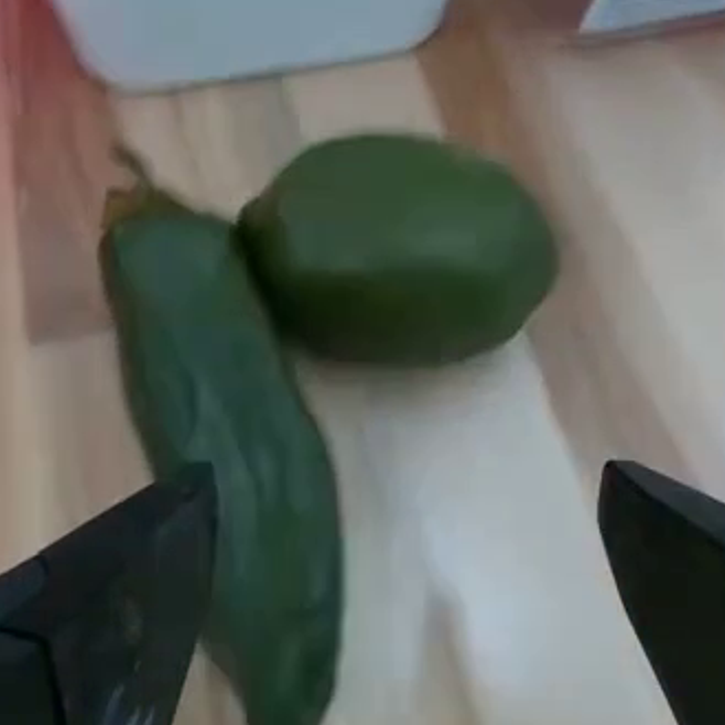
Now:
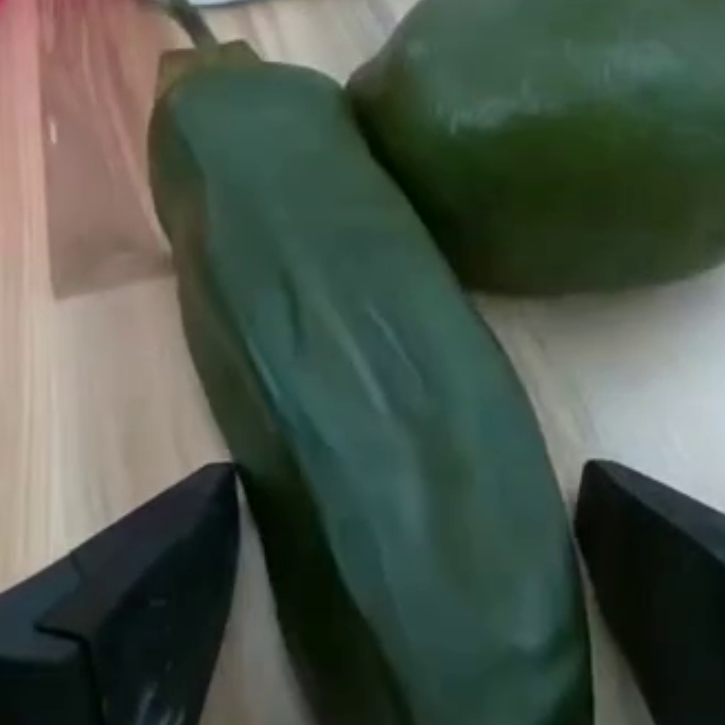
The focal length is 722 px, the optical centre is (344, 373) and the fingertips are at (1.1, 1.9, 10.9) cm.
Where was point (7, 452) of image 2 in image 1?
[1, 469]
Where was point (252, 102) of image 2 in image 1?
[171, 242]
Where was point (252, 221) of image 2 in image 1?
[165, 342]
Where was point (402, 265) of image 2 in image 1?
[260, 373]
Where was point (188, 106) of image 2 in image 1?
[127, 242]
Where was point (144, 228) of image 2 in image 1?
[95, 295]
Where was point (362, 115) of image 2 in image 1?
[247, 241]
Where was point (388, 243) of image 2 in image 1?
[253, 355]
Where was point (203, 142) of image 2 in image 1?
[136, 273]
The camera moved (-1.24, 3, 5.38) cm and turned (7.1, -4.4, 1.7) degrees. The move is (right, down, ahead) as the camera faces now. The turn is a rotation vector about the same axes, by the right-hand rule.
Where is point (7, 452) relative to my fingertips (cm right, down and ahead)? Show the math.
In image 1: (1, 469)
Lens distortion: small
Without the rotation = (1, 469) rotated by (-7.1, 4.4, -1.7) degrees = (63, 567)
Shift in y = 567 - 452 = 115 px
Pixels from centre = 567 - 373 = 194 px
Depth = (focal length * move down - pixels from centre * move ahead) / shift = (722 * 3 - 194 * 5.38) / 115 = (2166 - 1043.72) / 115 = 1122.28 / 115 = 9.8 cm
Right of the camera = (x - centre x) * depth / focal length = (7 - 344) * 9.8 / 722 = -4.6 cm
Down from the camera = (y - centre y) * depth / focal length = (452 - 373) * 9.8 / 722 = 1.1 cm
Offset = (right, down, depth) - fingertips = (-4.6, 1.1, 9.8) - (1.1, 1.9, 10.9) = (-5.7, -0.8, -1.1) cm
Would closing now pinch that exact spot? no
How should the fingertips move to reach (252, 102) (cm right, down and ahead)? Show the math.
In image 1: (171, 242)
Lens distortion: small
Without the rotation = (171, 242) rotated by (-7.1, 4.4, -1.7) degrees = (228, 338)
Shift in y = 338 - 102 = 236 px
Pixels from centre = 338 - 373 = -35 px
Depth = (focal length * move down - pixels from centre * move ahead) / shift = (722 * 3 - (-35) * 5.38) / 236 = (2166 - (-188.3)) / 236 = 2354.3 / 236 = 10.0 cm
Right of the camera = (x - centre x) * depth / focal length = (252 - 344) * 10.0 / 722 = -1.3 cm
Down from the camera = (y - centre y) * depth / focal length = (102 - 373) * 10.0 / 722 = -3.8 cm
Offset = (right, down, depth) - fingertips = (-1.3, -3.8, 10.0) - (1.1, 1.9, 10.9) = (-2.4, -5.7, -0.9) cm
Would closing now pinch that exact spot? no
